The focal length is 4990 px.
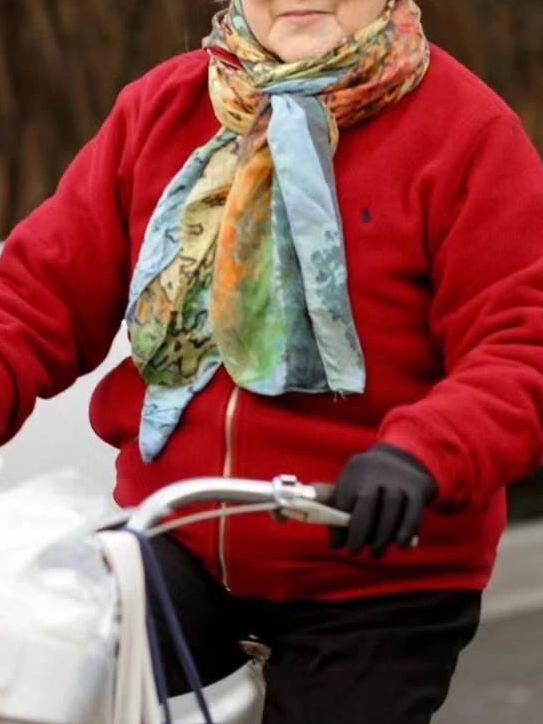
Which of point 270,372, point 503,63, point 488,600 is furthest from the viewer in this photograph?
point 503,63

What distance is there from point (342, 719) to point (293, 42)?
82 cm

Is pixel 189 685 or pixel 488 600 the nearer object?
pixel 189 685

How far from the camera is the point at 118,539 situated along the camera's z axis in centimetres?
504

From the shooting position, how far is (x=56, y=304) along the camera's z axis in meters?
6.17

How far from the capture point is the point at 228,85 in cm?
603

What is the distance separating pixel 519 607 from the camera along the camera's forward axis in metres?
15.5

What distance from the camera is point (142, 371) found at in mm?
6016

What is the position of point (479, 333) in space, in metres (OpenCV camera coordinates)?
(0.24, -0.03, 5.68)

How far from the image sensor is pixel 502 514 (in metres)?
6.12

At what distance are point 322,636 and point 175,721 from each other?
2.40m

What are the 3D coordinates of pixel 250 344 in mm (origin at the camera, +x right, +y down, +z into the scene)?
(-25, -20, 5843)

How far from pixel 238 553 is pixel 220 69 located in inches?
24.8

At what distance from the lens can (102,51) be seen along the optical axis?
1815 cm

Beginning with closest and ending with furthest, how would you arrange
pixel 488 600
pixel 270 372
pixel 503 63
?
pixel 270 372 → pixel 488 600 → pixel 503 63

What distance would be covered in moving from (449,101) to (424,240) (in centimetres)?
20

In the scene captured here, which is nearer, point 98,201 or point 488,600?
point 98,201

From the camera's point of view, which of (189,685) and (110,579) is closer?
(110,579)

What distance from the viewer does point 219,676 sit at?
623 cm

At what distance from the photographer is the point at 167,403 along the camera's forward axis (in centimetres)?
596

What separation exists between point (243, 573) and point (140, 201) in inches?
21.2

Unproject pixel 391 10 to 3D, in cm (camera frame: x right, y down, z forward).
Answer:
(15, -43, 607)

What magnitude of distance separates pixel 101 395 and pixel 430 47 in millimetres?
610
